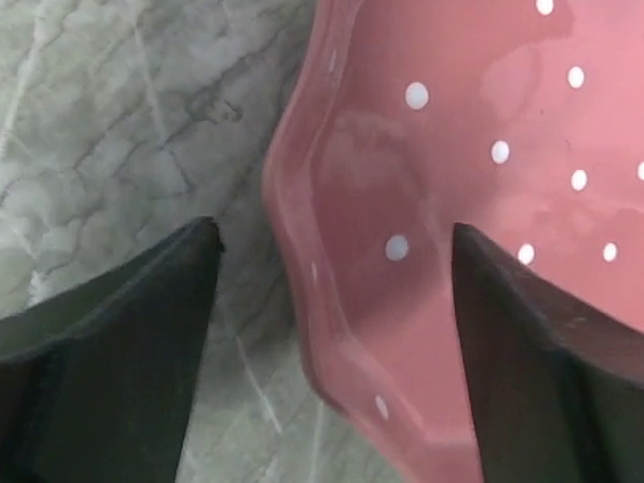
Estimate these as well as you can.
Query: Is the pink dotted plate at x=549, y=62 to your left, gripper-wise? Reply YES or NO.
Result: NO
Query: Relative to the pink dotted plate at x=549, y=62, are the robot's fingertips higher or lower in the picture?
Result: lower
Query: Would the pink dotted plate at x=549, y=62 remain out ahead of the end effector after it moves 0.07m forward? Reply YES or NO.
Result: NO
